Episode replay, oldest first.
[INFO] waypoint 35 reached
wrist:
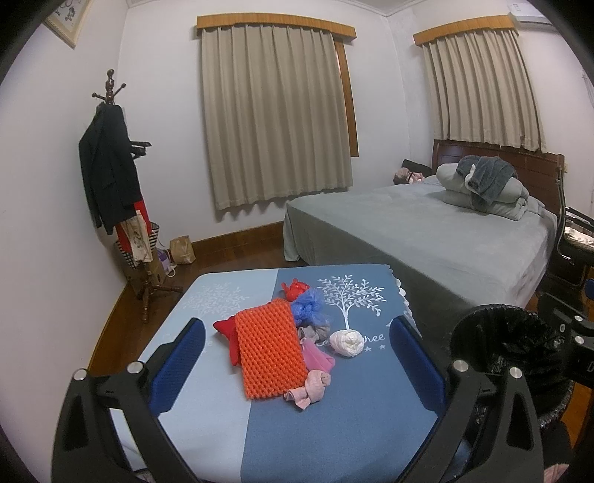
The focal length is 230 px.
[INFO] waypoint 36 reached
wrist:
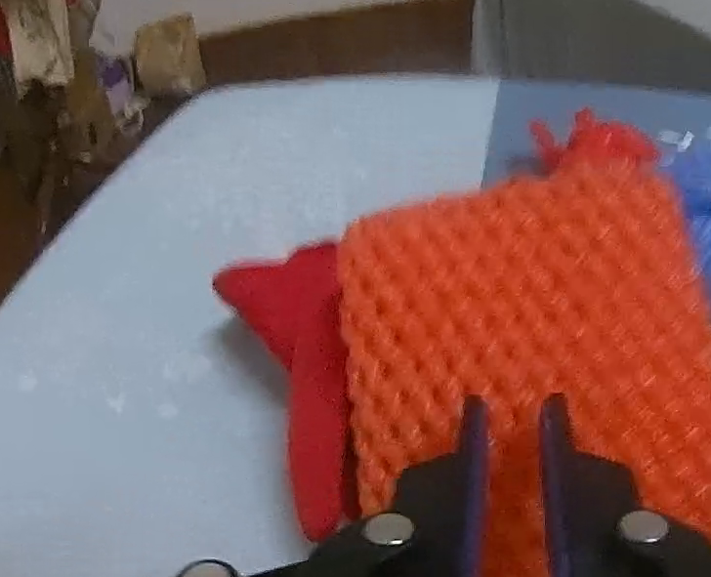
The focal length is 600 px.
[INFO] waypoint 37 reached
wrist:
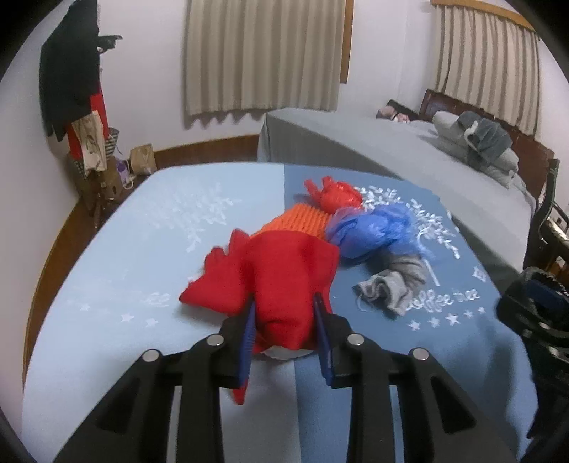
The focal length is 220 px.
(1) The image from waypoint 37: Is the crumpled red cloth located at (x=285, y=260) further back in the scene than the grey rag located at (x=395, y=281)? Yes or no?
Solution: No.
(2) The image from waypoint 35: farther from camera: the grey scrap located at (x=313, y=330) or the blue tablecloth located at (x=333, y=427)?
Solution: The grey scrap.
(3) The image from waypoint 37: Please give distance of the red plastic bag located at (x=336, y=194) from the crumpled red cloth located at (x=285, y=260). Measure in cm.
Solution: 16.6cm.
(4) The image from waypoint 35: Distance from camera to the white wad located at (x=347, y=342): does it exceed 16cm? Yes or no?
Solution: Yes.
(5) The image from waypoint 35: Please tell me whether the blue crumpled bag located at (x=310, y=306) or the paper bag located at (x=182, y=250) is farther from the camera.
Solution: The paper bag.
